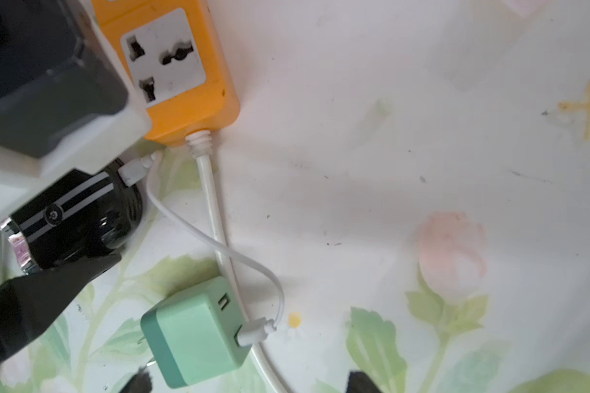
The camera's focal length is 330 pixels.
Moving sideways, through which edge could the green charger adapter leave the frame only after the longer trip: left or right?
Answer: Right.
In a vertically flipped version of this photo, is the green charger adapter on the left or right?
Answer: Left.
